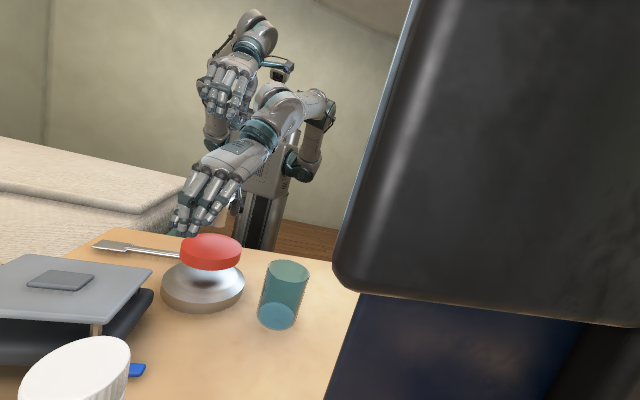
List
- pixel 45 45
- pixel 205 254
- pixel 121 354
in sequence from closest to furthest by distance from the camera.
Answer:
pixel 121 354
pixel 205 254
pixel 45 45

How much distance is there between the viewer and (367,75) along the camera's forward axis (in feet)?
9.997

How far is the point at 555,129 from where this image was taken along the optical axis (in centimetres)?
12.3

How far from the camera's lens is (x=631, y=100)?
0.422 ft

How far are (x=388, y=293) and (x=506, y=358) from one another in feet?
0.591

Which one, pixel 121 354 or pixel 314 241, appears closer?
pixel 121 354

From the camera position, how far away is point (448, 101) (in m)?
0.107

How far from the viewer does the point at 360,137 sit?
323.4 cm

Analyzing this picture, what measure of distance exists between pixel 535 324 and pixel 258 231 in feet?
3.678

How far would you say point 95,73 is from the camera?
2.478m

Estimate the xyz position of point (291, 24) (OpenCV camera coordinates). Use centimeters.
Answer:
(-33.7, -207.8, 273.1)

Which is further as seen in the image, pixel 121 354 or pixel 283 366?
pixel 283 366

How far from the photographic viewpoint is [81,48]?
2405 mm

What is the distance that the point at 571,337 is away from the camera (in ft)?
0.733

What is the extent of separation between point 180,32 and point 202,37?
0.732 feet

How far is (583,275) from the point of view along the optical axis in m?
0.158

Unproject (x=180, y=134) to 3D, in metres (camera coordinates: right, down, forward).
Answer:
(-1.682, -0.790, 2.780)

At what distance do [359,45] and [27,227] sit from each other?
3.336 m

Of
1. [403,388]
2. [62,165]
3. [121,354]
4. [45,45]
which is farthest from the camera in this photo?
[45,45]

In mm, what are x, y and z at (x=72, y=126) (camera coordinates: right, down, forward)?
(-2738, -813, 2551)

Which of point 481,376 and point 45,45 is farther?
point 45,45

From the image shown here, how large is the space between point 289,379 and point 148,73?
11.091 ft

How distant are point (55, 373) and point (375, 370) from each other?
18.5cm
